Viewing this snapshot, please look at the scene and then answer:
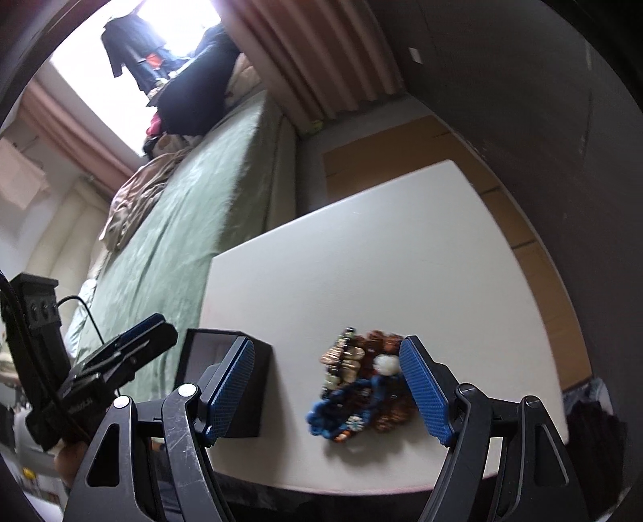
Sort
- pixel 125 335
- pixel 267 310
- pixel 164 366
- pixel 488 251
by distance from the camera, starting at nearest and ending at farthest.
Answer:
pixel 125 335
pixel 488 251
pixel 267 310
pixel 164 366

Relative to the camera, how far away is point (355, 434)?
0.19 metres

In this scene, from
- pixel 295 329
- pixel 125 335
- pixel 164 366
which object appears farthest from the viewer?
pixel 164 366

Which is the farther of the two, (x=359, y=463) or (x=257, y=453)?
(x=257, y=453)

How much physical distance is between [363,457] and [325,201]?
103.2cm

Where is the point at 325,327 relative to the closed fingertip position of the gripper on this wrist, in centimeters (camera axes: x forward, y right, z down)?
(13.6, -0.1, 1.9)

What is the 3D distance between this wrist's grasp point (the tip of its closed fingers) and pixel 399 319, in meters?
0.12

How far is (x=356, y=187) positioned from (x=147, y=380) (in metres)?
1.02

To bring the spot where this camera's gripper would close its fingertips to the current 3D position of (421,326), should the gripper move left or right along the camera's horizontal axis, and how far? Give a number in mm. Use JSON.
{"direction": "right", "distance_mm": 90}

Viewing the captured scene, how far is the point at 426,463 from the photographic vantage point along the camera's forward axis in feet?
0.49

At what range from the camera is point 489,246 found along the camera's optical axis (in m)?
0.21

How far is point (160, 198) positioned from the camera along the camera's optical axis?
1043 millimetres

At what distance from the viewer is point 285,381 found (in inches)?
10.05

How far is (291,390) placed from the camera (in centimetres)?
24.6

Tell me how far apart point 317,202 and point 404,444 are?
1.05 m

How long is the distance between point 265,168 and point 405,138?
73.1cm

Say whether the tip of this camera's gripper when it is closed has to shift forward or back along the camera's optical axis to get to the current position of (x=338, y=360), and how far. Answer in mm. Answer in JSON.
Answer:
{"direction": "forward", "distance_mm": 76}

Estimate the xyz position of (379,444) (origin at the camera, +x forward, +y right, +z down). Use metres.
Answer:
(0.179, 0.048, 0.148)

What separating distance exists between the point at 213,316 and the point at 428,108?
1508mm

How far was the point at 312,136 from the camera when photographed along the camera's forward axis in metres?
1.48

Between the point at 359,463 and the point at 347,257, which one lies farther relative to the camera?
the point at 347,257

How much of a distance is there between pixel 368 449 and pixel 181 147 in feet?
6.70

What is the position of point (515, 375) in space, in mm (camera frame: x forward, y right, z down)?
(151, 160, 83)

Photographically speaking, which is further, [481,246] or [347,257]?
[347,257]

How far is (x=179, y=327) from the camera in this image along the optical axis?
0.39 metres

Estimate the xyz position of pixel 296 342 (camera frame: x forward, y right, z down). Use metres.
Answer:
(0.273, -0.032, 0.075)

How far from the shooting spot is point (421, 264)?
0.25m
